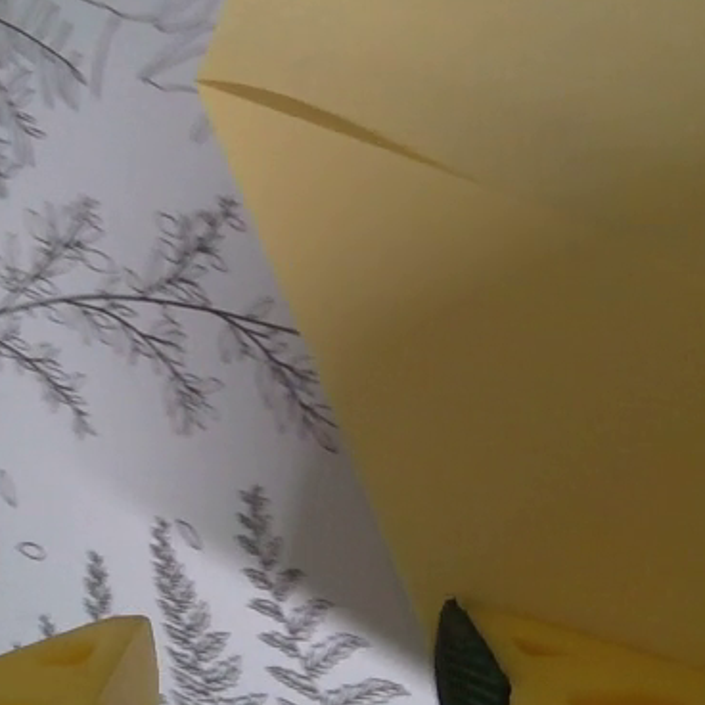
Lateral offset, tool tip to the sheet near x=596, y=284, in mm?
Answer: Right 30 millimeters
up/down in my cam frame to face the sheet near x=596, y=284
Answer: Up
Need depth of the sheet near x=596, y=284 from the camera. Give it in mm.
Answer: 77 millimeters
